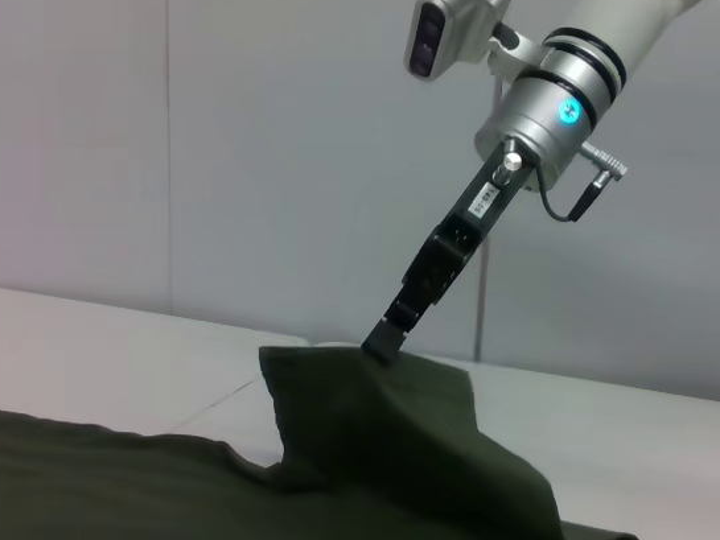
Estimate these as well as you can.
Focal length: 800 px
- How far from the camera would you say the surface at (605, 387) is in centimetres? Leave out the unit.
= 77.3
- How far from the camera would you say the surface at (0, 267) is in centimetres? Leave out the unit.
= 104.1
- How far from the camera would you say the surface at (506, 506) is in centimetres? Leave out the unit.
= 47.5
